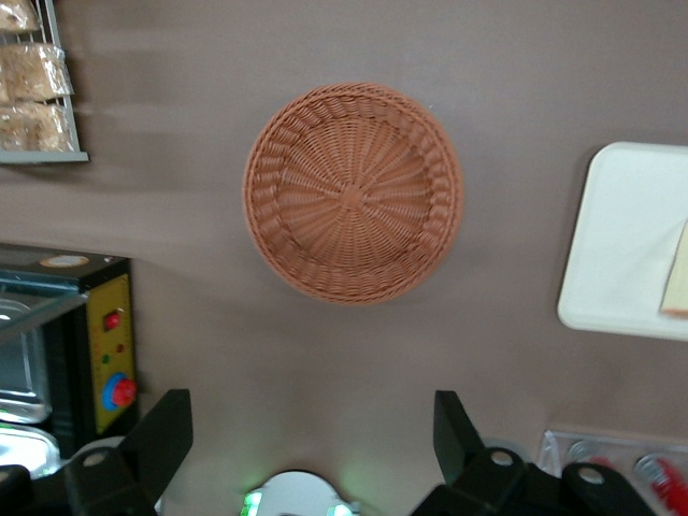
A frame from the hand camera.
The real width of the basket is roughly 0.289 m.
From the lens, the black oven-like machine at (68,376) is about 0.579 m away.
